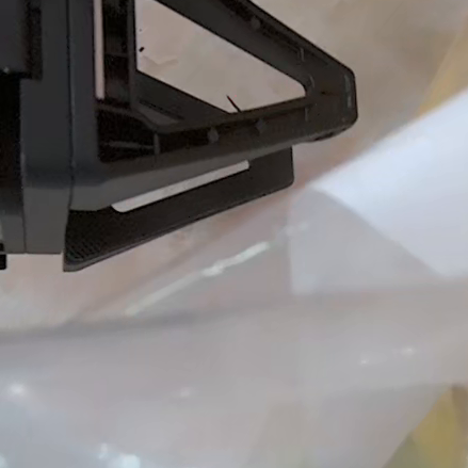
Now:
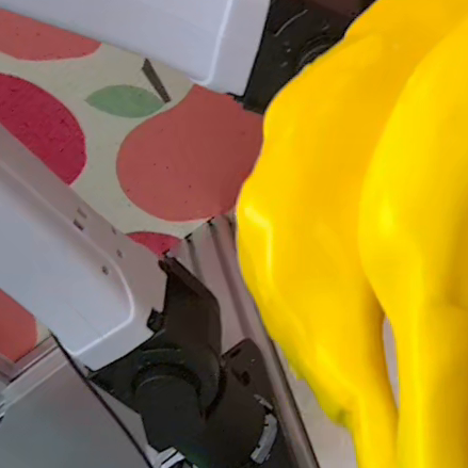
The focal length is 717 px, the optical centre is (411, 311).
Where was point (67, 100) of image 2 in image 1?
out of view
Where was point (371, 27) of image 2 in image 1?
moved
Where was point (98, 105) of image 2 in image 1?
out of view
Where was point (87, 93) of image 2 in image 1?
out of view
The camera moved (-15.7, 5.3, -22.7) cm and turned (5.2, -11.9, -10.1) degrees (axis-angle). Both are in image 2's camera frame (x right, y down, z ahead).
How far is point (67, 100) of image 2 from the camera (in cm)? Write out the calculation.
In image 1: out of view, so can't triangulate
Depth by eye ≈ 67.5 cm
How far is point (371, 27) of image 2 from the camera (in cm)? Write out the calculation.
In image 1: it moved, so can't triangulate
Depth by eye ≈ 12.2 cm
